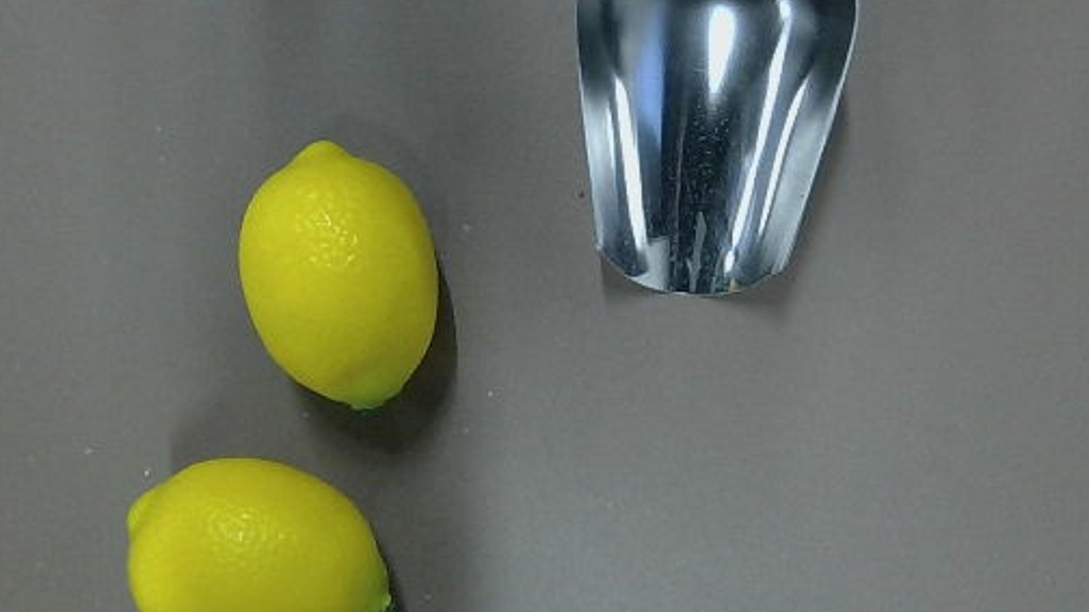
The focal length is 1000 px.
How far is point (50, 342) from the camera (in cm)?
39.0
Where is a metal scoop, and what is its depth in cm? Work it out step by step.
Pixel: (716, 87)
Edges: (577, 29), (854, 29)
Apparent size = 854 − 577 = 277 px
Physical size ≈ 9.8 cm
Depth = focal length × physical size / apparent size = 1000 × 9.8 / 277 = 35.4 cm
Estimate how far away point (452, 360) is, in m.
0.387
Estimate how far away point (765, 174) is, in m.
0.363
